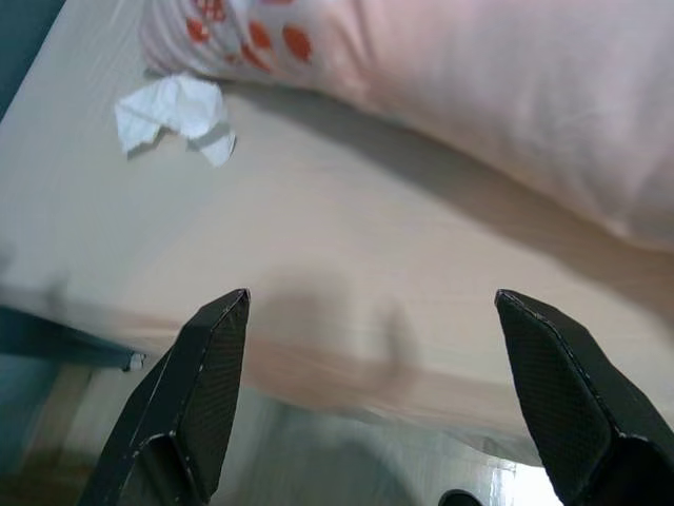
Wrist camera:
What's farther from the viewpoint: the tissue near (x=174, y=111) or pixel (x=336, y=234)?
the tissue near (x=174, y=111)
